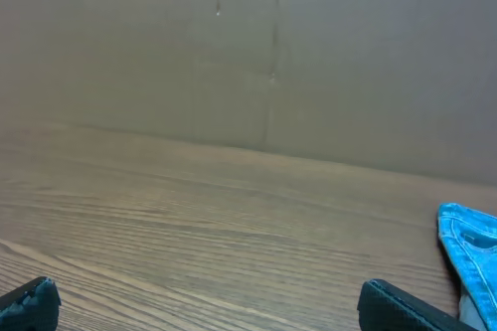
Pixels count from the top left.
Along the approach axis only, how far from the fingertips to the jeans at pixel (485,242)? A rough figure will do.
=> About 24cm
Quick one: is the jeans leftward of the tool tip?
=> No
